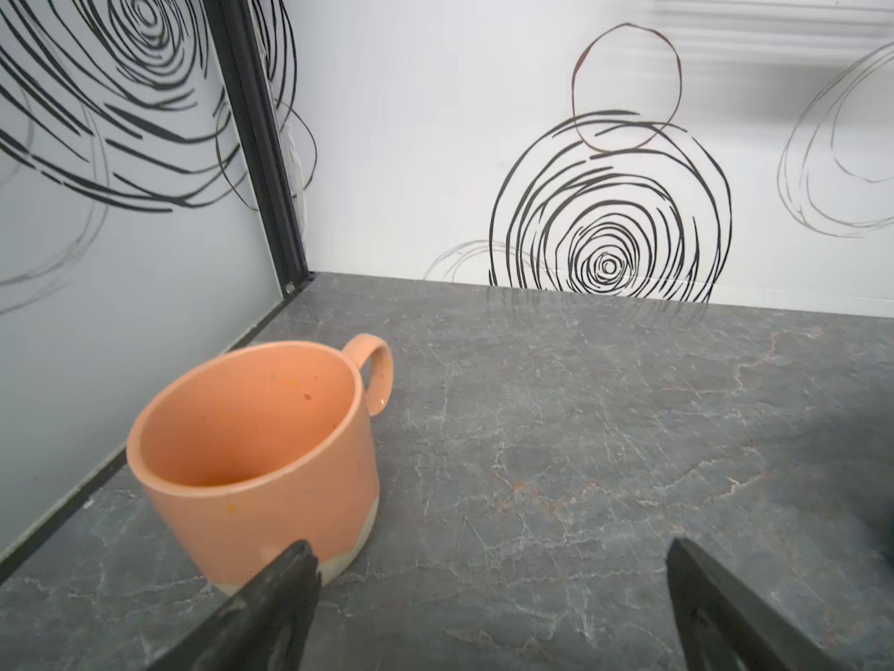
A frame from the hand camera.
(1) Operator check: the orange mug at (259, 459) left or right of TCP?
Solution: left
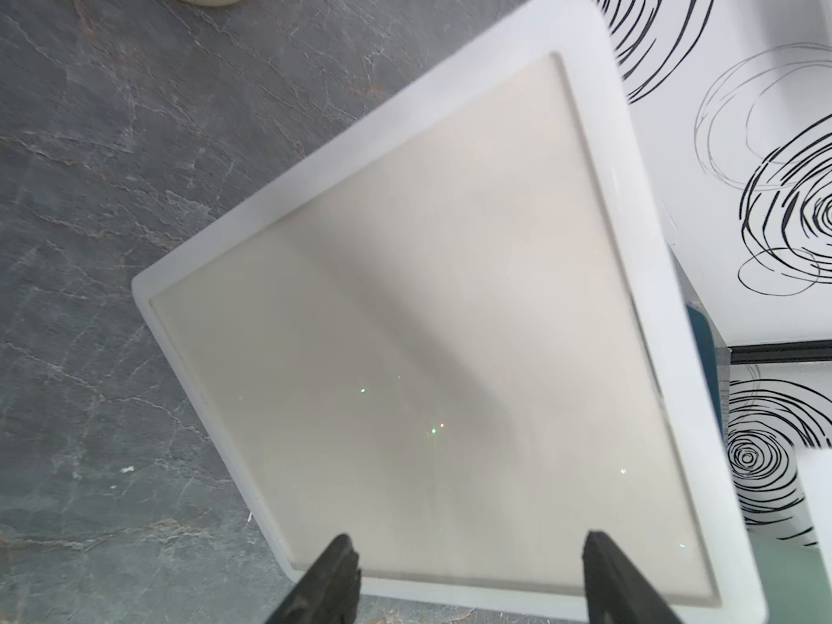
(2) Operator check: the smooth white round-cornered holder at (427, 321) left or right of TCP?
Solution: left
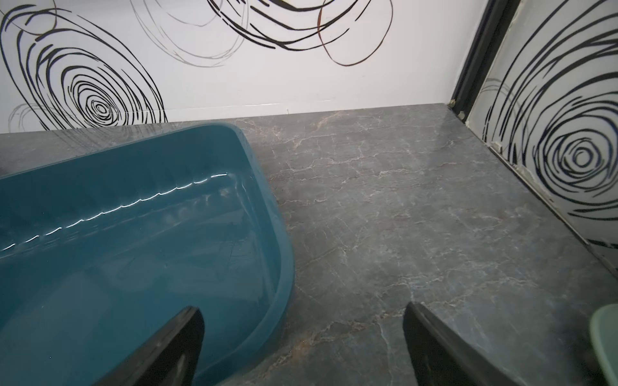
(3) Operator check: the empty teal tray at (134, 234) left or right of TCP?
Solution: left
